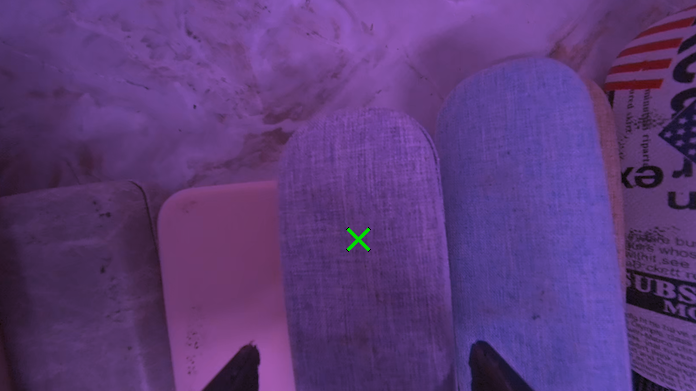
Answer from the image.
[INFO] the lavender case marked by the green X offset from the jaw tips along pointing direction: 0.012 m
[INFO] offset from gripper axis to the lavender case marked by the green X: left by 0.001 m, then up by 0.036 m
